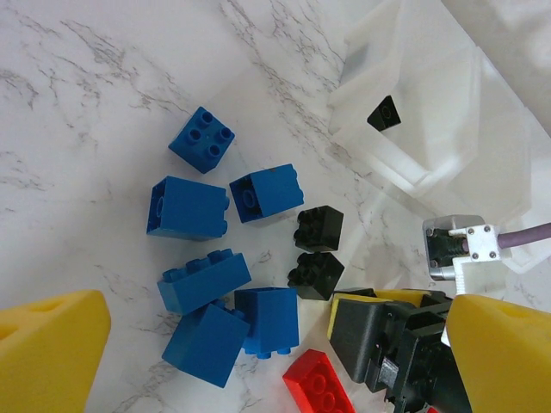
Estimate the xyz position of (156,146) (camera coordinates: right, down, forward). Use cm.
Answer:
(-7.9, -3.9, 22.6)

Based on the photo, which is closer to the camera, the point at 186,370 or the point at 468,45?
the point at 186,370

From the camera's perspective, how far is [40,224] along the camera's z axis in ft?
0.596

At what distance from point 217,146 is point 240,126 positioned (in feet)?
0.164

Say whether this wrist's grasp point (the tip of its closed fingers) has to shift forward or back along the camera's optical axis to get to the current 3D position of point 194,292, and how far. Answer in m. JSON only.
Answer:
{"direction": "forward", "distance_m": 0.097}

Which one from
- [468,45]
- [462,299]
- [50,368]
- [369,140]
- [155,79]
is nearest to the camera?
[50,368]

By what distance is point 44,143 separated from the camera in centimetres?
18.9

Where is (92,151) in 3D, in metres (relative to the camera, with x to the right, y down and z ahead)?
(-0.110, -0.032, 0.203)

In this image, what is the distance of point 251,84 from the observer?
0.281m

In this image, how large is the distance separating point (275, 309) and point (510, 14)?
0.565 m

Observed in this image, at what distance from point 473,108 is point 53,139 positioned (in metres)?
0.361

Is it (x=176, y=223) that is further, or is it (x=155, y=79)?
(x=155, y=79)

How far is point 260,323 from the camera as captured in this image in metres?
0.213

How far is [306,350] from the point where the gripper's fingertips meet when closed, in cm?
19.3

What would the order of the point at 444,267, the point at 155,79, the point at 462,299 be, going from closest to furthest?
1. the point at 462,299
2. the point at 444,267
3. the point at 155,79

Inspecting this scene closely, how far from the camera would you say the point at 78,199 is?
0.194m

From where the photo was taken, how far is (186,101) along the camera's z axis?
244 millimetres

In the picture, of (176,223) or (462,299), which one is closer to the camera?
(462,299)

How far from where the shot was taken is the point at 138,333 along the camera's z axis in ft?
0.656

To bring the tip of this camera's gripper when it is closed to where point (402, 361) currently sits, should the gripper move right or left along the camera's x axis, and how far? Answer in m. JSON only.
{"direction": "right", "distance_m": 0.073}

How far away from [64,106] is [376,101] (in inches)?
8.80

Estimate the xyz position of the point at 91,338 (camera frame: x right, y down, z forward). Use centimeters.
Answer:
(-4.7, 3.5, 8.7)

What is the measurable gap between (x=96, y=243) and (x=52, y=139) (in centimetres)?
6.5

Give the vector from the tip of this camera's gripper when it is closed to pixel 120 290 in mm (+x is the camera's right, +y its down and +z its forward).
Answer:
(-92, 21, 104)

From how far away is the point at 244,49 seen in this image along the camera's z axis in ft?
0.928

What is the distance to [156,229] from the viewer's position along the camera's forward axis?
0.195 meters

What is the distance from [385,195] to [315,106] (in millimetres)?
121
